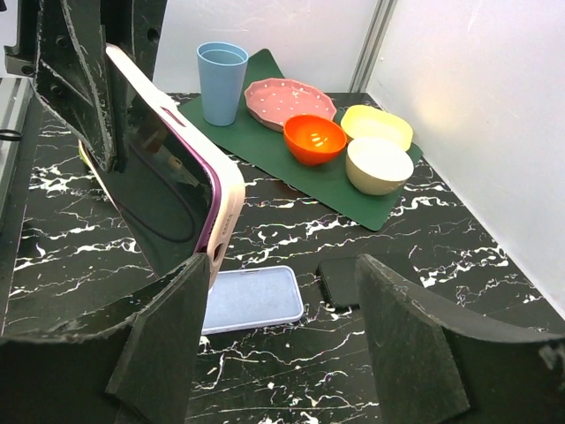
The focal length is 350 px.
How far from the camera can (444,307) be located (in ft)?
0.29

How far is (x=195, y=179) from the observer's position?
0.464ft

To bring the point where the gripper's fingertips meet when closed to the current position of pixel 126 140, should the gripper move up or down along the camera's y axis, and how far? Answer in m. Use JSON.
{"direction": "up", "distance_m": 0.059}

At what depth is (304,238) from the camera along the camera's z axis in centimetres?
51.4

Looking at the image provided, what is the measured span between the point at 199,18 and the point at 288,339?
615 mm

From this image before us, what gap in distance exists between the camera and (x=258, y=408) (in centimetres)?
35.1

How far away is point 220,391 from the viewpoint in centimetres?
35.5

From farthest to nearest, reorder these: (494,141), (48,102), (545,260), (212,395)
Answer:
(494,141) → (545,260) → (212,395) → (48,102)

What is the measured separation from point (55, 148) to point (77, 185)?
9.5cm

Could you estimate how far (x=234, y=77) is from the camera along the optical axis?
1.919 ft

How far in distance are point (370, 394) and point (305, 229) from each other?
0.787 ft

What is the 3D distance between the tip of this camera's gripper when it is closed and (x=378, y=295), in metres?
0.05

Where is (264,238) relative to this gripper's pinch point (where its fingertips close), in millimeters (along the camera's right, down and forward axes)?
(-29, 14, 351)

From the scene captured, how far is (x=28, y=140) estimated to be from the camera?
54.8cm

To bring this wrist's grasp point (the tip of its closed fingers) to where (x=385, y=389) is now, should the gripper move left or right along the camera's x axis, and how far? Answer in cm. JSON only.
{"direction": "right", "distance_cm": 3.3}

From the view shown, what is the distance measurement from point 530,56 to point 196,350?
2.025 ft

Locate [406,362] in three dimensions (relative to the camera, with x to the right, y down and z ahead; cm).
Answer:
(3.1, 3.8, 8.8)

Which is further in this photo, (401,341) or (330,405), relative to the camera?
(330,405)

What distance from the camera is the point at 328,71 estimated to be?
84.7 cm

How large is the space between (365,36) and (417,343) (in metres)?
0.87

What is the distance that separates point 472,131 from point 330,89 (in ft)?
1.28

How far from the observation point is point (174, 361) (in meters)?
0.10

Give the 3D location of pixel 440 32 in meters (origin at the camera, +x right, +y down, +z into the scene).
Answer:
(0.294, -0.348, 0.649)

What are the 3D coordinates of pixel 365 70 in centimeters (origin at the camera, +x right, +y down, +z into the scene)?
(19.8, -36.0, 85.3)

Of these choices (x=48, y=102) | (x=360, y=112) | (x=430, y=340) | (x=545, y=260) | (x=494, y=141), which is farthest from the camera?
(x=360, y=112)

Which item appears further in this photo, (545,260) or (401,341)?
(545,260)

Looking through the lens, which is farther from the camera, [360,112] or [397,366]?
[360,112]
